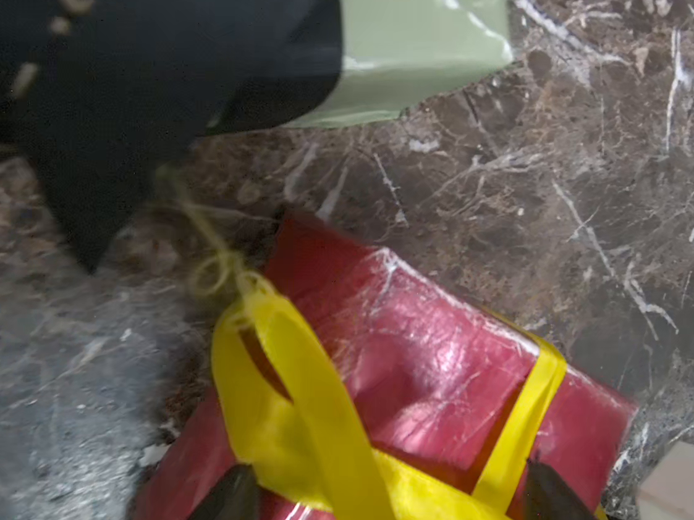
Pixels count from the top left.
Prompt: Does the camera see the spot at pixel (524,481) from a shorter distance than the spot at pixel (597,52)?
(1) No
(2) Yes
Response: (2) Yes

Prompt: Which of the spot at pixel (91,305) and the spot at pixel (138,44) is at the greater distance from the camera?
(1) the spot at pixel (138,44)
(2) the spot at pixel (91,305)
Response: (2) the spot at pixel (91,305)

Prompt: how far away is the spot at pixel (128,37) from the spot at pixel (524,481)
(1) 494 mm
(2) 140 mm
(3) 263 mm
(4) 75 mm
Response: (2) 140 mm

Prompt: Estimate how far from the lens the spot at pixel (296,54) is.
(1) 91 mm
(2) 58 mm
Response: (1) 91 mm

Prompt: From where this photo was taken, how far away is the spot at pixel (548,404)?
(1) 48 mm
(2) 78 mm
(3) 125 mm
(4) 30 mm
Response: (3) 125 mm

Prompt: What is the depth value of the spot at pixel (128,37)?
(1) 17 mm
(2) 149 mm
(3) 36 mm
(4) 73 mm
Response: (4) 73 mm

